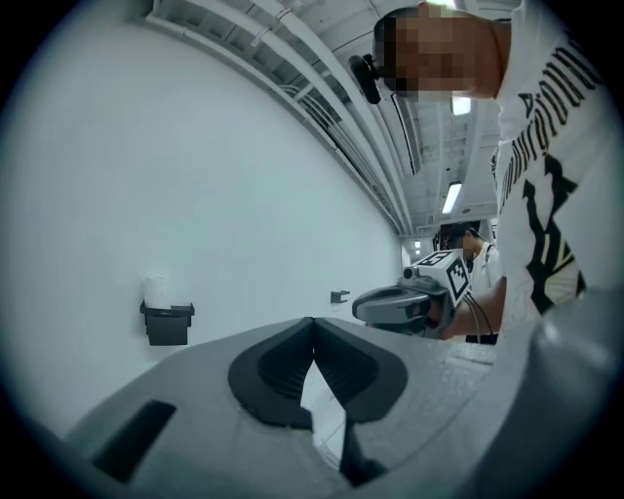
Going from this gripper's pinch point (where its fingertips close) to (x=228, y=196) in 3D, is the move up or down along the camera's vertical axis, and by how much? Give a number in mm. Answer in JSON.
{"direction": "up", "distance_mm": 300}

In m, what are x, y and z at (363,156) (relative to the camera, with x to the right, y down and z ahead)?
(0.609, -1.102, 1.566)

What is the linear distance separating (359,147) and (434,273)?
5.745 ft

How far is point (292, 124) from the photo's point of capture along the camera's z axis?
1017 mm

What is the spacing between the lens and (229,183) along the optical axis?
63.8 cm

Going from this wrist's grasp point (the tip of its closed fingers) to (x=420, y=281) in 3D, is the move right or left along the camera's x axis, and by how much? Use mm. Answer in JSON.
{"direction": "right", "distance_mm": 163}

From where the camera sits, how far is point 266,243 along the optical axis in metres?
0.788

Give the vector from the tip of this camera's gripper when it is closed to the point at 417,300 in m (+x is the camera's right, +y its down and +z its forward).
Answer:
(0.140, 0.022, 0.066)

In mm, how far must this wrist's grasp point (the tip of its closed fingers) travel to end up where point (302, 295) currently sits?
896

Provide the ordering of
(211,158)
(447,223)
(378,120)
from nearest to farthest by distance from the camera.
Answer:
(211,158) → (378,120) → (447,223)

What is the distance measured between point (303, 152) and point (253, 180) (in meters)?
0.604

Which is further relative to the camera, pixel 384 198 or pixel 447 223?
pixel 447 223

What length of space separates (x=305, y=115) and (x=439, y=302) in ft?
4.911

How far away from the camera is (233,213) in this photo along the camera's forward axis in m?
0.652

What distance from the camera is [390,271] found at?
119.03 inches

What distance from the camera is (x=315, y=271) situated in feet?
3.560

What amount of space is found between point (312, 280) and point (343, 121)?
1404mm

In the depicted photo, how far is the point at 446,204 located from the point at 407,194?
807mm

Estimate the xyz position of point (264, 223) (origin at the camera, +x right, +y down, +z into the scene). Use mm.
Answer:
(-267, -131, 788)

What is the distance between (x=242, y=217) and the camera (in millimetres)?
686

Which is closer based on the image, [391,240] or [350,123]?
[350,123]

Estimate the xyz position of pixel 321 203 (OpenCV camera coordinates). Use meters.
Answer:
(0.072, -0.377, 1.222)

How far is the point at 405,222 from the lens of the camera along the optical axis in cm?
327.6

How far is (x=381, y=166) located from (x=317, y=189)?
3.672 ft

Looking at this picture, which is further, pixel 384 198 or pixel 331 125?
pixel 384 198

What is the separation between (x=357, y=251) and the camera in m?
1.697

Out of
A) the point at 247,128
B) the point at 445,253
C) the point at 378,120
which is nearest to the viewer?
the point at 445,253
